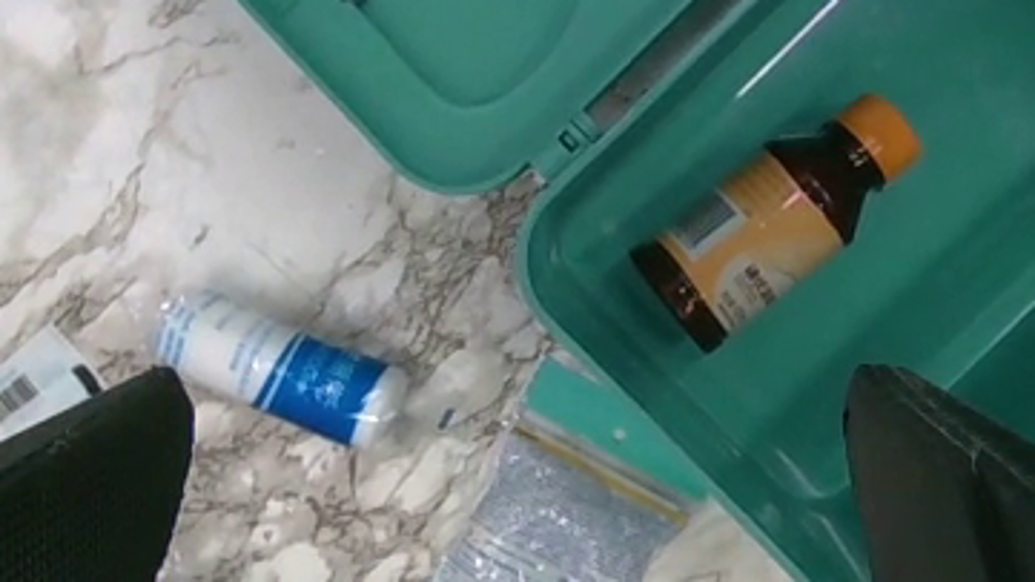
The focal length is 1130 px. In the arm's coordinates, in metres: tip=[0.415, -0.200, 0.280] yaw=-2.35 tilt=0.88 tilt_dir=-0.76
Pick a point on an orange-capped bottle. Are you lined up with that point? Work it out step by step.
Orange-capped bottle: pixel (781, 216)
Going straight down, the gripper lands at: (548, 330)
Gap right in the picture ≈ 0.072 m
Gap up in the picture ≈ 0.032 m
Picture right, in the arm's axes = (cos(yaw), sin(yaw)) = (cos(-2.35), sin(-2.35)) = (-0.703, -0.711)
Picture up, in the arm's axes = (-sin(yaw), cos(yaw)) = (0.711, -0.703)
Move = gap right × picture right + gap up × picture up = 0.072 × (-0.703, -0.711) + 0.032 × (0.711, -0.703) = (-0.028, -0.074) m
New position = tip + move = (0.415, -0.200) + (-0.028, -0.074) = (0.387, -0.274) m
Length of the move = √((-0.028)² + (-0.074)²) = 0.079 m
Lined up (within 0.02 m)? 0.079 ≥ 0.02, so no
